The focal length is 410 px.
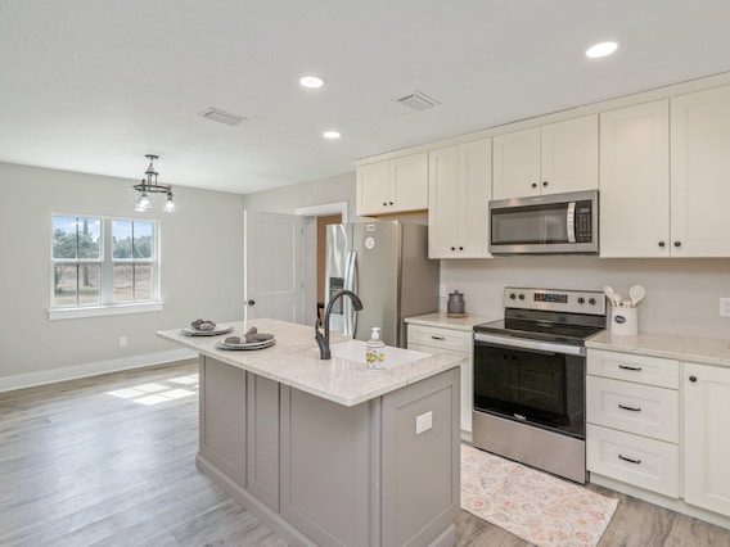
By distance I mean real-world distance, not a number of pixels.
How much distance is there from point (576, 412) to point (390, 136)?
7.93 ft

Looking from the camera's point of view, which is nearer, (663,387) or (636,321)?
(663,387)

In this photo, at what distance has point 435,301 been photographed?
3866mm

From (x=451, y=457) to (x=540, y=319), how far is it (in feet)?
5.28

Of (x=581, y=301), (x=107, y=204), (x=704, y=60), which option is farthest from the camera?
(x=107, y=204)

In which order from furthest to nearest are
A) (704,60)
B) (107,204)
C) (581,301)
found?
1. (107,204)
2. (581,301)
3. (704,60)

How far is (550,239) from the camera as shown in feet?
9.46

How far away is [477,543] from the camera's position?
2090mm

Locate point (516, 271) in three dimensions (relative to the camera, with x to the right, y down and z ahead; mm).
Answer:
(1251, -17, 3440)

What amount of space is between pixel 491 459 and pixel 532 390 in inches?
23.6

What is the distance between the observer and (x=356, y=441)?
1.76 metres

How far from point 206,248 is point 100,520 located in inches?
166

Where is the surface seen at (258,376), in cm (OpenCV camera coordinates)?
(-58, 56, 224)

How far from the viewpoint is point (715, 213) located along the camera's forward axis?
2334 millimetres

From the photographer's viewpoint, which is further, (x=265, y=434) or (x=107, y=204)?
(x=107, y=204)

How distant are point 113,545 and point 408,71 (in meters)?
2.88

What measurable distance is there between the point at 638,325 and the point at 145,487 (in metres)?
3.40

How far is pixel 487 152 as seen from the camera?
321 cm

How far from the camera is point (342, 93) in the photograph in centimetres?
252

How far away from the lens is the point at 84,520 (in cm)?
225

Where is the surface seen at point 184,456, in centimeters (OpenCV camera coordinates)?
(-131, 133, 299)

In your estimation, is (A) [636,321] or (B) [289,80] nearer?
(B) [289,80]

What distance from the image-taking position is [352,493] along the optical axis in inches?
70.2
